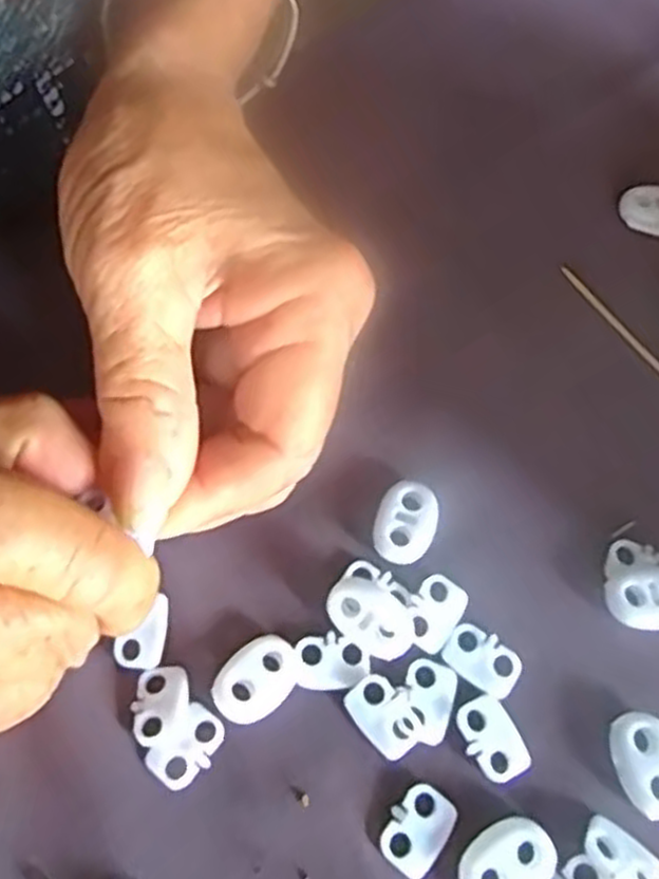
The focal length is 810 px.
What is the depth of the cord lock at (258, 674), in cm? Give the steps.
Edge pixels: (291, 645), (221, 716)
True size ≈ 2.4 cm
Size in pixels = √((291 - 221)² + (716 - 645)²) = 100 px
Depth = focal length × true size / size in pixels = 810 × 2.4 / 100 = 19.4 cm
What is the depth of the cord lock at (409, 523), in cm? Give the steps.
Edge pixels: (405, 480), (405, 565)
True size ≈ 2.2 cm
Size in pixels = 565 - 480 = 85 px
Depth = focal length × true size / size in pixels = 810 × 2.2 / 85 = 21.0 cm
